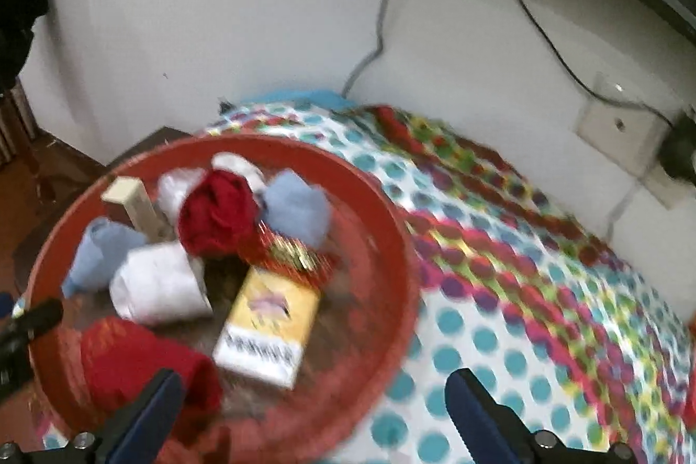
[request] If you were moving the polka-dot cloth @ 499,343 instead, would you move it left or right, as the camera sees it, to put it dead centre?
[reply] Left.
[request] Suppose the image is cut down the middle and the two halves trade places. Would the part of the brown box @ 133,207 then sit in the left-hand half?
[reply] No.
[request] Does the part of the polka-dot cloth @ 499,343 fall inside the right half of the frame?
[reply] Yes.
